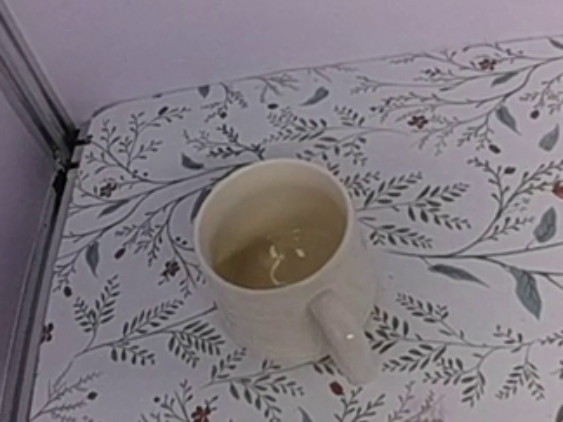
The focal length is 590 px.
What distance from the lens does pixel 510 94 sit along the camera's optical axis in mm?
456

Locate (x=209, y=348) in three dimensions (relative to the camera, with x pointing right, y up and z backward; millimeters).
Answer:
(-47, -89, -378)

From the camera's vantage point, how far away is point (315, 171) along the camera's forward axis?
13.27 inches

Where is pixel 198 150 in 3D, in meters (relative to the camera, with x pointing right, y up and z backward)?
(-0.068, 0.050, -0.486)

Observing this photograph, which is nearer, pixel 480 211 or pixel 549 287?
pixel 549 287

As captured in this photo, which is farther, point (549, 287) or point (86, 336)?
point (86, 336)

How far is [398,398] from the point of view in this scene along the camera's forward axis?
0.333m

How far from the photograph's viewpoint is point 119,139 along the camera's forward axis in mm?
515

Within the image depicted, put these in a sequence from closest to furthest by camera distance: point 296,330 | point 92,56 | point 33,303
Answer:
1. point 296,330
2. point 33,303
3. point 92,56

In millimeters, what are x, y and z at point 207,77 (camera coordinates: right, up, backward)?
(-68, 121, -528)

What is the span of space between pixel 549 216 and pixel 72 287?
352 mm

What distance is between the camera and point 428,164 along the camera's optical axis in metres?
0.431

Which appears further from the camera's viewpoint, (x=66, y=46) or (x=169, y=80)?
(x=169, y=80)

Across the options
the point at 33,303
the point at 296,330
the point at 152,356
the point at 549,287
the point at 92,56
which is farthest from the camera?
the point at 92,56

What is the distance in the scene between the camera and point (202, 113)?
51.2 cm

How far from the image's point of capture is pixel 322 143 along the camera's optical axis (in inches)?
18.26

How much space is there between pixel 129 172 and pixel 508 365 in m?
0.331

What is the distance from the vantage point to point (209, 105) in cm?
51.6

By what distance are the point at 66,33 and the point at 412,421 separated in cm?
41.4

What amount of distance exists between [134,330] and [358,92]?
0.865ft

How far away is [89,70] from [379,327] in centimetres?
34.7

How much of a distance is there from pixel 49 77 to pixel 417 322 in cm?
39.4

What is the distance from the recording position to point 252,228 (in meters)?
0.375
